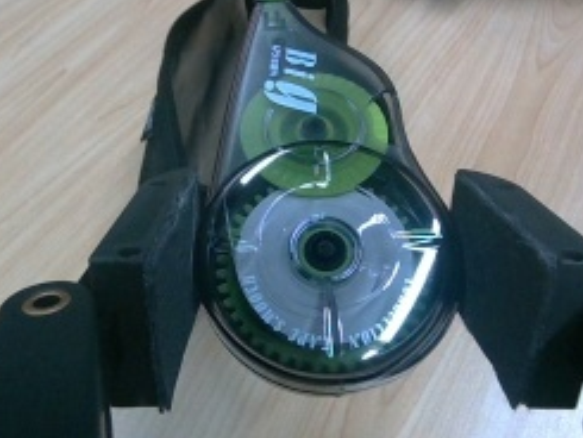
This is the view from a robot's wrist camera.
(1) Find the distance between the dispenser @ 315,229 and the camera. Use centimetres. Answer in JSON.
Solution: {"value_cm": 9.6}
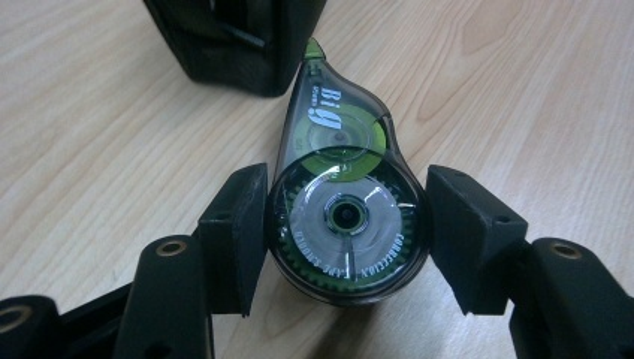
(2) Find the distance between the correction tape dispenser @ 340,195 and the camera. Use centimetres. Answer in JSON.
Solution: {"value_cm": 9.4}
